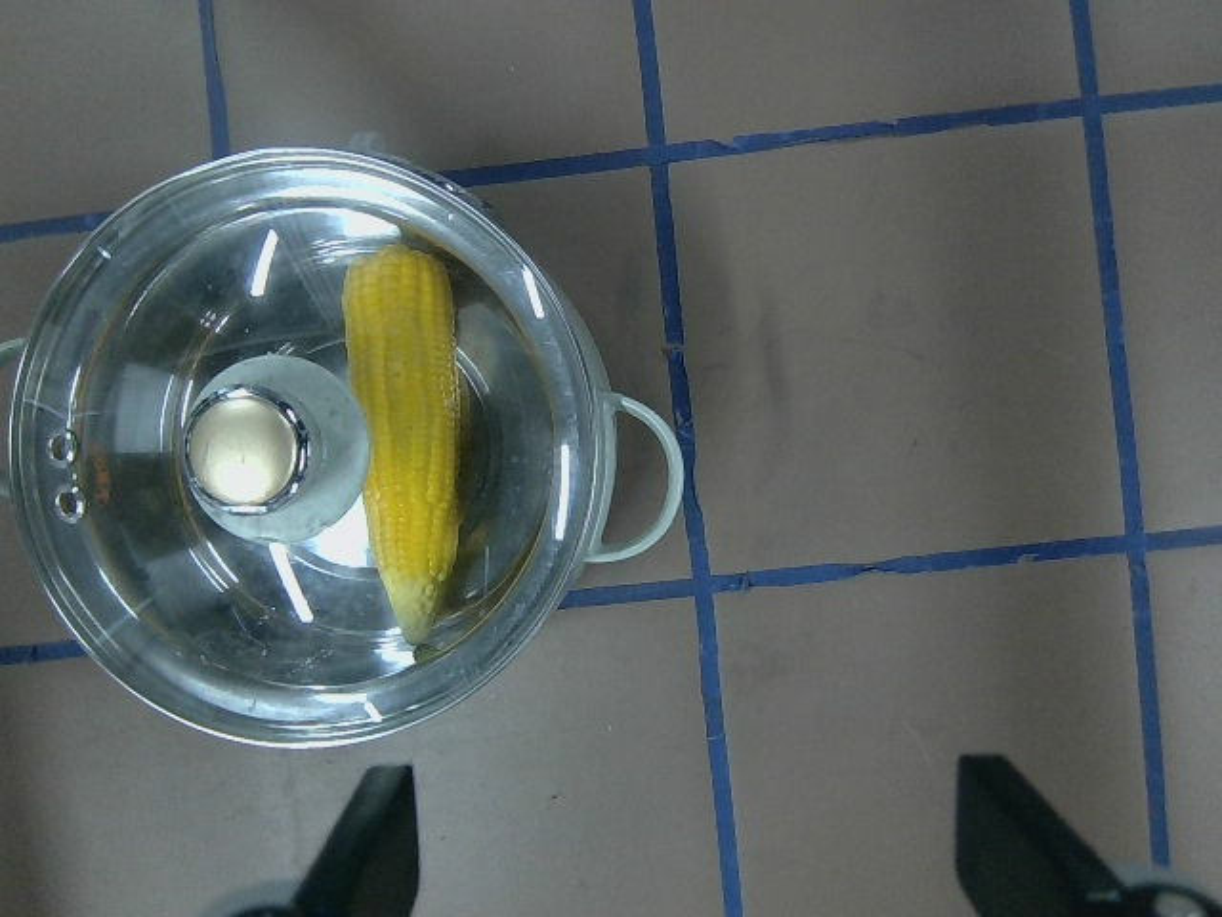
### Ignoring the half of the frame that the lid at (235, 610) is in, which half remains to look at, left or right?
right

### Plotting raw top-origin pixel (x, y) centers on a standard y-up chart, which point sits nearer the chart's bottom, the corn or the lid?
the corn

### With y measured upward from the image's bottom edge, is the y of the lid greater than the y of the corn?
no

### If you guide a person facing the camera toward the corn by clock directions, with 12 straight ahead, is it closer to 9 o'clock or 3 o'clock?
3 o'clock

